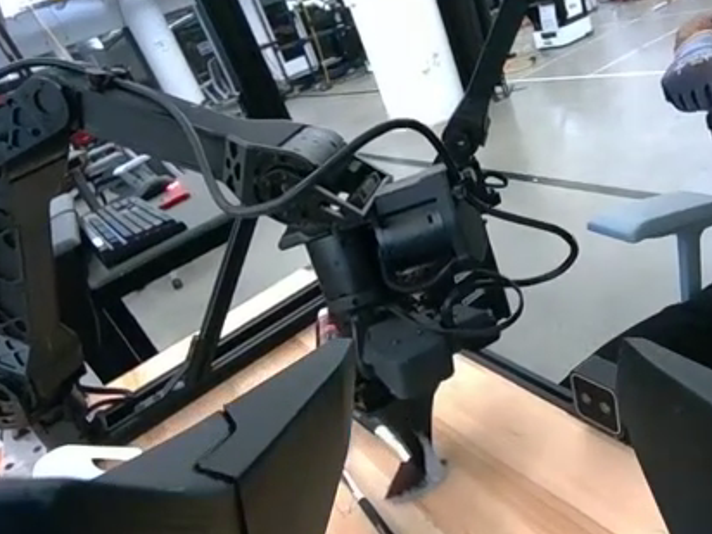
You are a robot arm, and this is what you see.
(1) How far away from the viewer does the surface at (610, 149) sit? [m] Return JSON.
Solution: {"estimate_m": 2.923}
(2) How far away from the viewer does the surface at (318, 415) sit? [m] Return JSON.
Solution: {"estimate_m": 0.084}
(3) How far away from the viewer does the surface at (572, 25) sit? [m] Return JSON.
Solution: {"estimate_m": 5.205}
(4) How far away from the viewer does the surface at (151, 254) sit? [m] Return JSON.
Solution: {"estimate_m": 1.116}
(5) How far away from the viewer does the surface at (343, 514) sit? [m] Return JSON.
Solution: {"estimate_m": 0.459}
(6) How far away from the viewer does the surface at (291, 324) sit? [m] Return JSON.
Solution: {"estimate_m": 0.749}
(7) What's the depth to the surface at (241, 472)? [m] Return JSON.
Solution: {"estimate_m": 0.061}
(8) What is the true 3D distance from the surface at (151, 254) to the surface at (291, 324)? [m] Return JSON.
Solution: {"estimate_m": 0.482}
